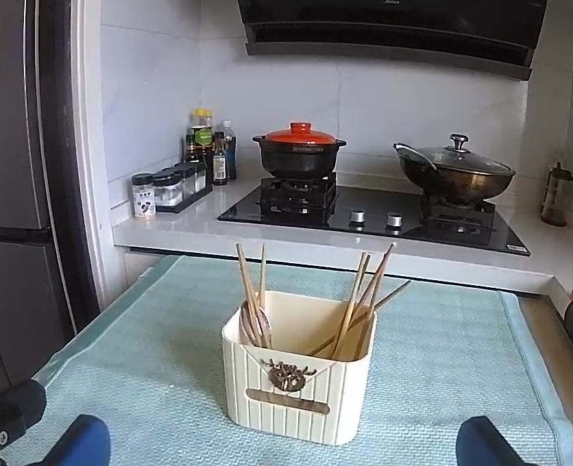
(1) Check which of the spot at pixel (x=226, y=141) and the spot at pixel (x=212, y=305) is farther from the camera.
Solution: spot at pixel (x=226, y=141)
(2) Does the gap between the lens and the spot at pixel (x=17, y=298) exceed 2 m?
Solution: Nope
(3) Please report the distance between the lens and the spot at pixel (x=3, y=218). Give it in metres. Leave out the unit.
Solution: 1.014
